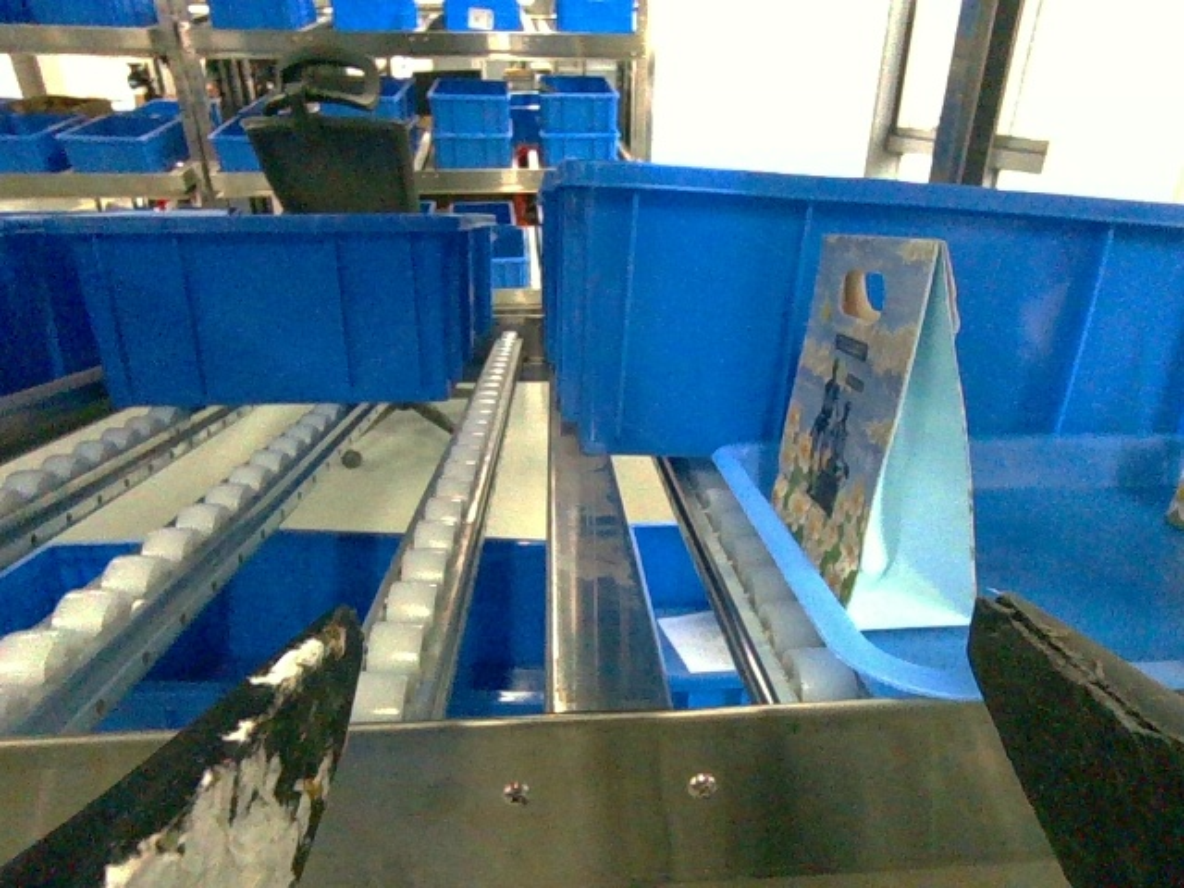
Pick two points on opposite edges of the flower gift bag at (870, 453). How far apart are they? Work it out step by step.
Physical span ≈ 16.4 cm
Edge pixels: (859, 237), (879, 627)
Apparent span = sqrt((879 - 859)^2 + (627 - 237)^2) = 391 px
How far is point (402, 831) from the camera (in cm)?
20.8
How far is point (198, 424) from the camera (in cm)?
70.7
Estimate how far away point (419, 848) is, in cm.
20.7
